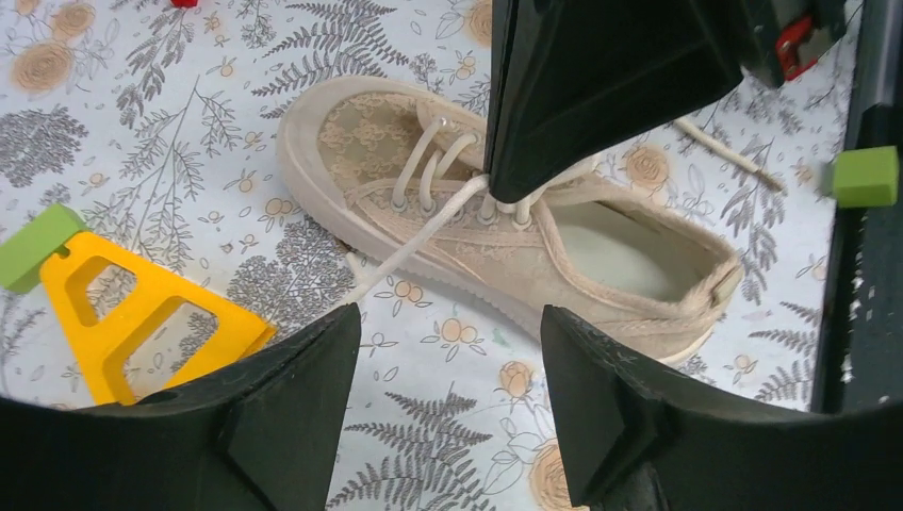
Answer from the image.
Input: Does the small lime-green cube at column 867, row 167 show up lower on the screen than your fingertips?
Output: No.
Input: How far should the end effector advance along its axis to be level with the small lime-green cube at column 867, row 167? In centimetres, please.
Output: Estimated 12.9 centimetres.
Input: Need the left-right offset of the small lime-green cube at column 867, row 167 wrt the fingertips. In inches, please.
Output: 9.5 inches right.
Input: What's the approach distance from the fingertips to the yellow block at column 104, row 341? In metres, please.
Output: Approx. 0.042 metres.
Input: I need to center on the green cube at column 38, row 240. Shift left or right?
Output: Should be left.
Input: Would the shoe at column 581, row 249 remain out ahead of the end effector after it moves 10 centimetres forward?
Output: no
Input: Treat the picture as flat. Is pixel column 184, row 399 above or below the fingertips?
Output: Pixel column 184, row 399 appears below the fingertips in the picture.
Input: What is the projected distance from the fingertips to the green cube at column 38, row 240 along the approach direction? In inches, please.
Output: 3.8 inches along the approach axis.
